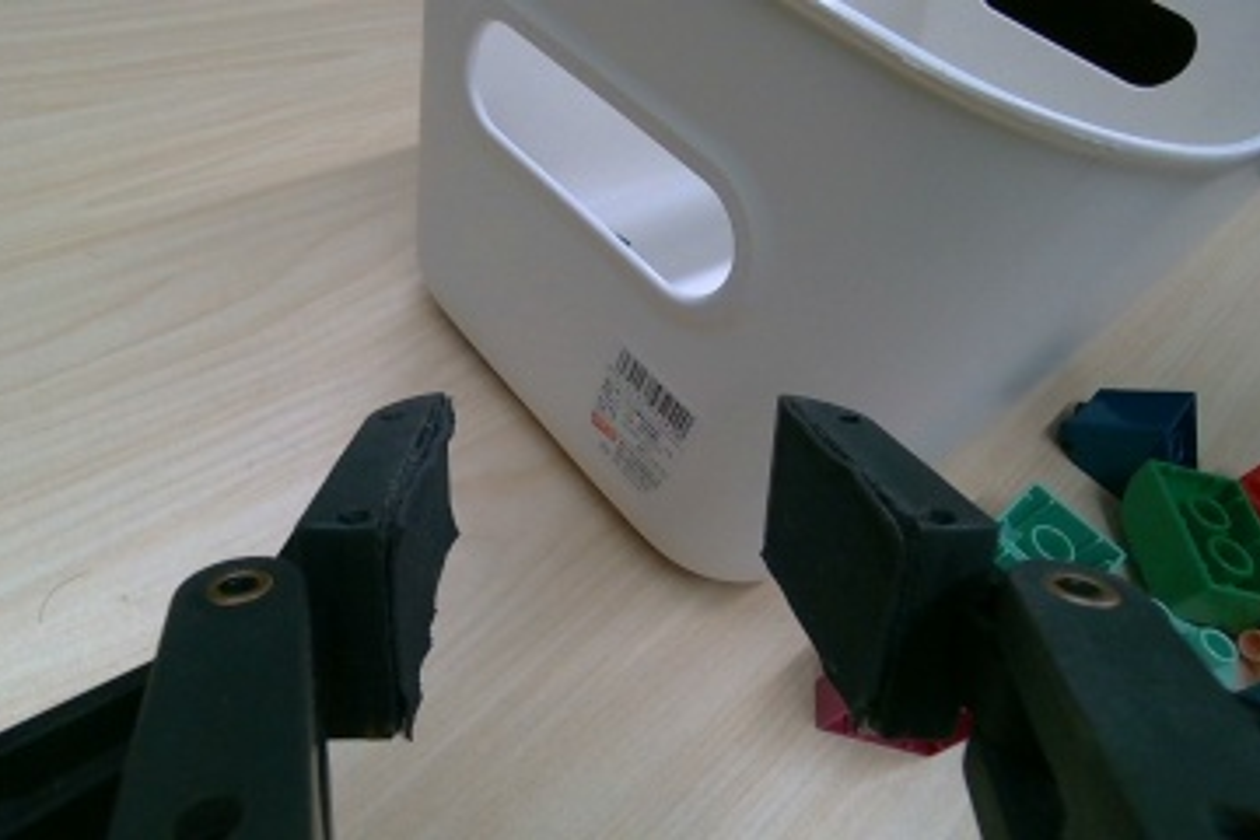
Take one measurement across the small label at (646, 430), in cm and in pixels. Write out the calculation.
Actual size ~ 2.4 cm
Edge pixels: (604, 388), (673, 458)
Apparent size = sqrt((673 - 604)**2 + (458 - 388)**2) = 98 px
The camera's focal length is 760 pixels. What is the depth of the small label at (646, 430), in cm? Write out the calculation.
Distance from the camera = focal length * actual size / apparent size = 760 * 2.4 / 98 = 18.6 cm
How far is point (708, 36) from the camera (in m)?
0.123
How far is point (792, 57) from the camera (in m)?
0.113
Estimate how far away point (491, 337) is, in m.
0.226
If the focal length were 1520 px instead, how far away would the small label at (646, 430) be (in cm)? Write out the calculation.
Distance from the camera = focal length * actual size / apparent size = 1520 * 2.4 / 98 = 37.2 cm
